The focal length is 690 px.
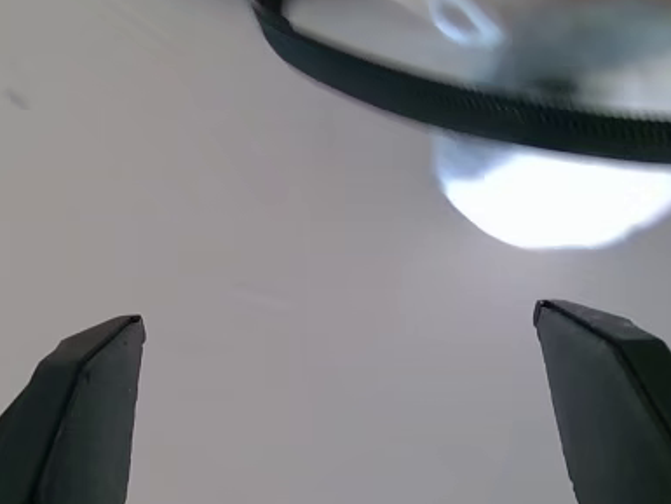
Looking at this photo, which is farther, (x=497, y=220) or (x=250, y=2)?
(x=250, y=2)

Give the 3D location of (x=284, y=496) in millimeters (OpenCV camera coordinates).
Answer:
(-15, 73, 201)

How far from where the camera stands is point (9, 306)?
21.0cm

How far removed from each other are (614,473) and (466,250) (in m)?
0.157

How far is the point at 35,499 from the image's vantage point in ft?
0.242

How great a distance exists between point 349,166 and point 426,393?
0.086m

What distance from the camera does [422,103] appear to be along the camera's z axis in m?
0.162

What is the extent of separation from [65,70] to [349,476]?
0.174 m

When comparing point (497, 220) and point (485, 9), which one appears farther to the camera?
point (485, 9)

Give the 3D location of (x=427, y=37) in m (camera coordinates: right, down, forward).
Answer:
(0.036, -0.084, 0.282)

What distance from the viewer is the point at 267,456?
20.5 centimetres

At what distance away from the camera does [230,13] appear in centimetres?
27.5

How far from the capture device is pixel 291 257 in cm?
23.5

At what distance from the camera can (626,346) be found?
0.100 meters

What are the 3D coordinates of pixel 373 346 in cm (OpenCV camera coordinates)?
(1.2, 3.1, 22.6)

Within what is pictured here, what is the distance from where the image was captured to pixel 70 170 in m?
0.234

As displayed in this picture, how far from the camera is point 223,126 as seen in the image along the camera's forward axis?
9.94 inches

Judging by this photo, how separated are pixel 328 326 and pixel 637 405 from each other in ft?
0.467

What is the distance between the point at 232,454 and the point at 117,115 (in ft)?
0.416

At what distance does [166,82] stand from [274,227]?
0.070m
